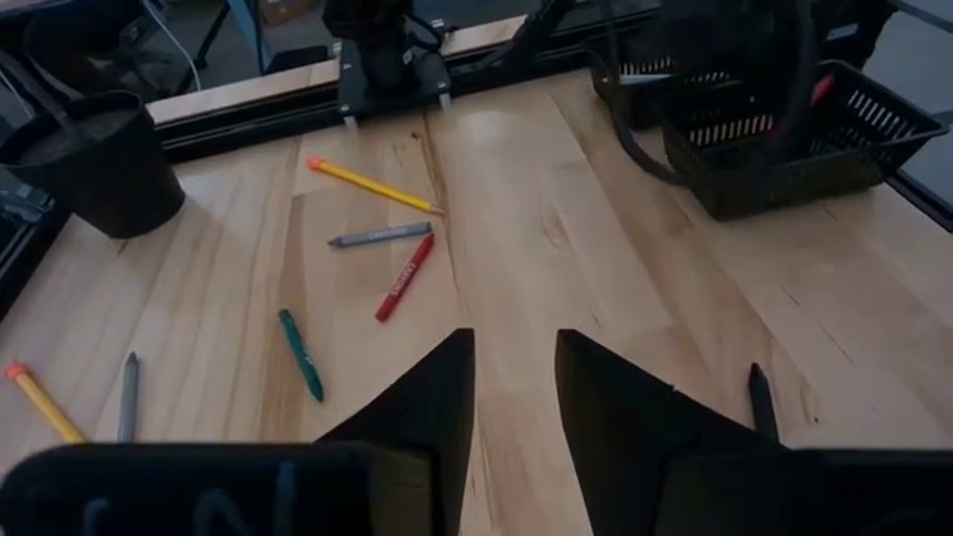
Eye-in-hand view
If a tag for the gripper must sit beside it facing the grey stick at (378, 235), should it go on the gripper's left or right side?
Left.
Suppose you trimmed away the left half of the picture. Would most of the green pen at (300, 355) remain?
No.
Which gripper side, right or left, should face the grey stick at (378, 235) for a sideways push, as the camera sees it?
Left.
